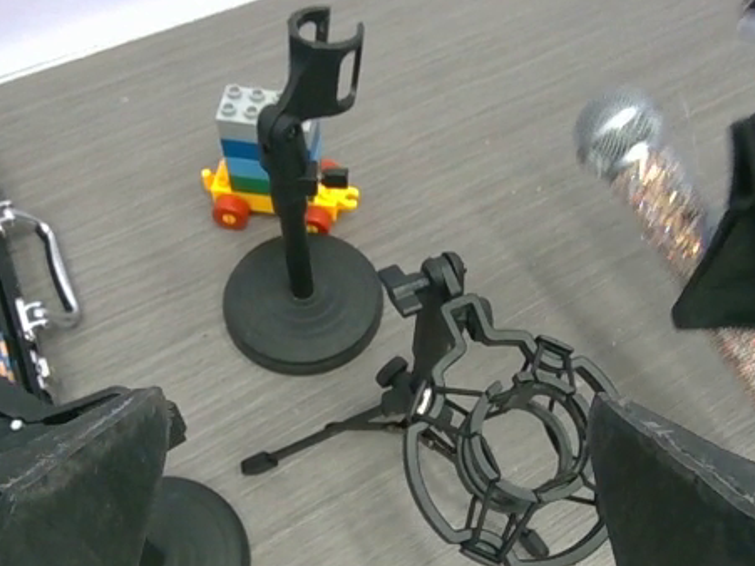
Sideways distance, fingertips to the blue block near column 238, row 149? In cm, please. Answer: Left 10 cm
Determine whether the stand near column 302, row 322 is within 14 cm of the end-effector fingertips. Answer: No
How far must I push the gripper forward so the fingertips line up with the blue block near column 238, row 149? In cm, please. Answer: Around 33 cm
